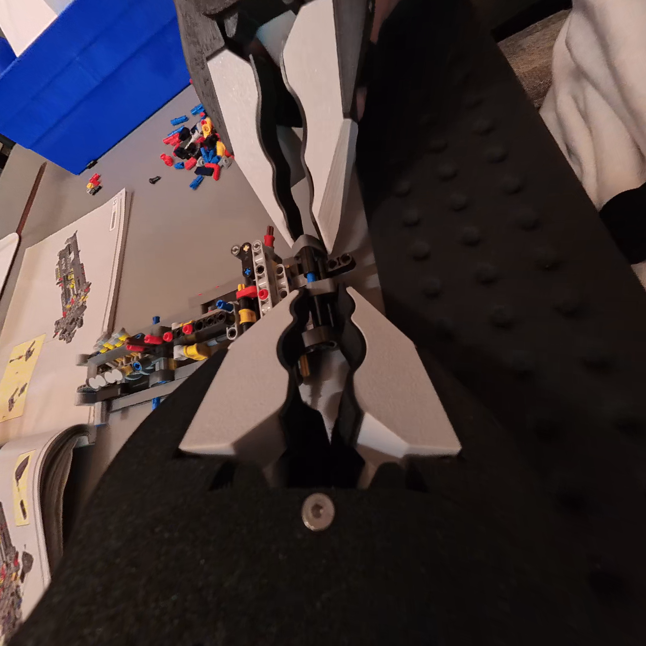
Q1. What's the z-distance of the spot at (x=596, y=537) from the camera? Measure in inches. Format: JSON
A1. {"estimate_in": 3.4}

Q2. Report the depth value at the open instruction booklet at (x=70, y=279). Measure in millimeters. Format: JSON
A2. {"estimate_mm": 301}

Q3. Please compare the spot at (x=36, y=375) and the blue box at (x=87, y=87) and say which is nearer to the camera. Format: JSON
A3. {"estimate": "spot at (x=36, y=375)"}

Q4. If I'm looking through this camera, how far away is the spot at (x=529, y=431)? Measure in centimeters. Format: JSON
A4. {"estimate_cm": 10.1}

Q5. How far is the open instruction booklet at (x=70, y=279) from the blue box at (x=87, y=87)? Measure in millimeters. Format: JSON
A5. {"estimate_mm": 224}

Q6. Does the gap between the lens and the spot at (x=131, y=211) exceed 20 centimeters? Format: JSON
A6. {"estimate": true}

